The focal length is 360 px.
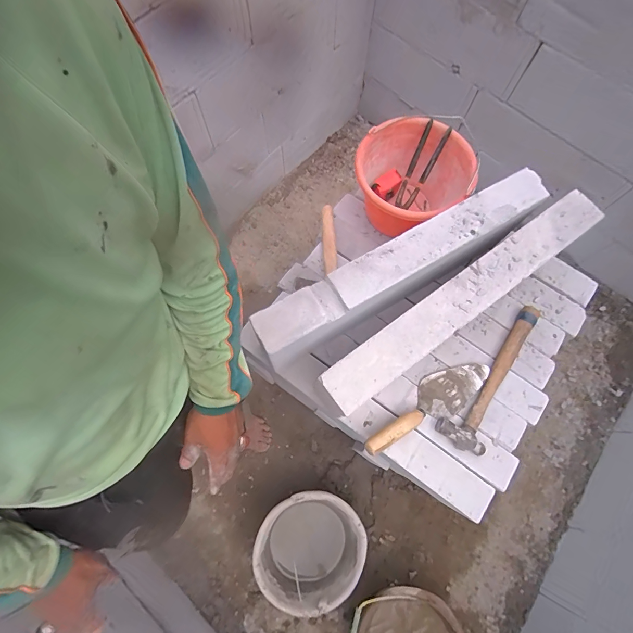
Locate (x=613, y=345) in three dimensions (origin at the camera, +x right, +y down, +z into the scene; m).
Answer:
(1.114, 0.108, 1.343)

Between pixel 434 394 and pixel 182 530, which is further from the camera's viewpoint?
pixel 182 530

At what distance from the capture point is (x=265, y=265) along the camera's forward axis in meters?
1.438

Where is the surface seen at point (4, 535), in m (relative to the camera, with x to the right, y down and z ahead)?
(-0.366, 0.258, 0.421)

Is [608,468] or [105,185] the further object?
[608,468]

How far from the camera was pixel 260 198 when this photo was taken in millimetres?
1488

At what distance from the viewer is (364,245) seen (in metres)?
0.814

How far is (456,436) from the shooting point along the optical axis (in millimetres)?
687

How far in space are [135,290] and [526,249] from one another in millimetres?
602

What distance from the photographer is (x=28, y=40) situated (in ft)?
0.536

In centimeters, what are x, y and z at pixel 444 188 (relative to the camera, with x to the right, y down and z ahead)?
(28.4, -28.4, 79.6)

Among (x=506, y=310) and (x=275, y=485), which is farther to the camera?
(x=275, y=485)

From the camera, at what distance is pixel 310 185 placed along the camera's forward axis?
1531 mm

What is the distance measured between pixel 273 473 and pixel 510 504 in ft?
2.614

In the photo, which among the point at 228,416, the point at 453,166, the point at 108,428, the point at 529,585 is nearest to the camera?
the point at 108,428

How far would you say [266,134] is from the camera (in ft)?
4.121

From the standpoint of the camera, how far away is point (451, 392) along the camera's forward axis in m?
0.727

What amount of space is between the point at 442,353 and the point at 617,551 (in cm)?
84.2

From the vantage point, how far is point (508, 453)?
70.9 centimetres

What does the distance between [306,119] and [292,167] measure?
0.198 meters

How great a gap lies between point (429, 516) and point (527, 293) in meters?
0.822

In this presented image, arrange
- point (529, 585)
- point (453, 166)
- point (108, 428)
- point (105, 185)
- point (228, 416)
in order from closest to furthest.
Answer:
point (105, 185), point (108, 428), point (228, 416), point (453, 166), point (529, 585)

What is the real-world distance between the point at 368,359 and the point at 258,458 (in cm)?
82.2
